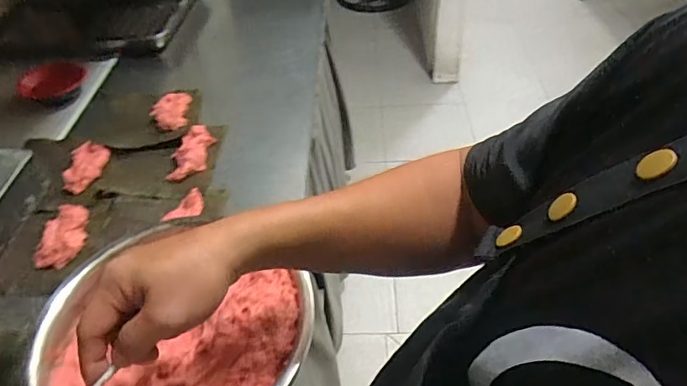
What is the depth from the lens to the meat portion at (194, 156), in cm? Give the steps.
Opposite edges: (200, 124), (179, 181)
True size across the view ≈ 10.8 cm
Size in pixels = √((200 - 179)² + (181 - 124)²) = 61 px
Focal length ≈ 490 px
Depth = focal length × true size / size in pixels = 490 × 10.8 / 61 = 86.8 cm
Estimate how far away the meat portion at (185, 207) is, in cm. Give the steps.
Opposite edges: (162, 221), (197, 187)
True size across the view ≈ 7.8 cm
Size in pixels = √((197 - 162)² + (221 - 187)²) = 49 px
Depth = focal length × true size / size in pixels = 490 × 7.8 / 49 = 78.0 cm
